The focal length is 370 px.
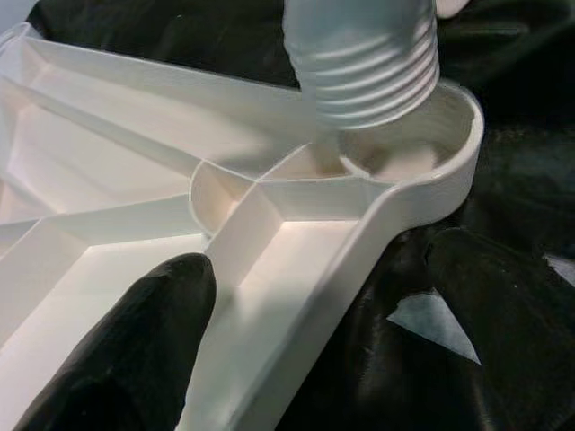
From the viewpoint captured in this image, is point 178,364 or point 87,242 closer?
point 178,364

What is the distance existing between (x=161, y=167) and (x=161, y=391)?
17.8 cm

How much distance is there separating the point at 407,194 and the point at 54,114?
1.020 feet

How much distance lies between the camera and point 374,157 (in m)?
0.153

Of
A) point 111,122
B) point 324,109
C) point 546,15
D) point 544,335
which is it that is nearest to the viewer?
point 544,335

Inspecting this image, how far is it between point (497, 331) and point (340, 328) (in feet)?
0.228

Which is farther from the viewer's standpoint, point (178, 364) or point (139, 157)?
point (139, 157)

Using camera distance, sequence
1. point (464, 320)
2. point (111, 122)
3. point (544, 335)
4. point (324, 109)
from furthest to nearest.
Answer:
point (111, 122) > point (324, 109) > point (464, 320) > point (544, 335)

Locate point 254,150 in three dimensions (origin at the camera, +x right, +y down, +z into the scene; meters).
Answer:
(-0.021, -0.034, 0.190)

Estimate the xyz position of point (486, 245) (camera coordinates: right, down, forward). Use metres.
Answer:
(0.044, 0.007, 0.084)

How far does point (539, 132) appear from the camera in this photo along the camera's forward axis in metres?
0.147

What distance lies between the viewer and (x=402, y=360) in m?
0.123

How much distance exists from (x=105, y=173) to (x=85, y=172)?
0.020m

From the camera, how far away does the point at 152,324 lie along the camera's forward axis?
0.068 meters

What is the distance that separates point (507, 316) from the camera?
0.231ft

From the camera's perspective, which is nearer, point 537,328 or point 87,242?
point 537,328

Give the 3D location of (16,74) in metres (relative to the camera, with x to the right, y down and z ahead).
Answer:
(-0.251, -0.127, 0.323)

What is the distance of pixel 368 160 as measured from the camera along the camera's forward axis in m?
0.152

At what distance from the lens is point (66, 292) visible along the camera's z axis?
0.626 ft

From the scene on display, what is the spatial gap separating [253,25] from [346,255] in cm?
21.2

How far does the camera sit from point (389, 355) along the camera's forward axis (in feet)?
0.410

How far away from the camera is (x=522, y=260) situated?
75 mm

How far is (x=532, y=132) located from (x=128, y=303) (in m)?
0.160
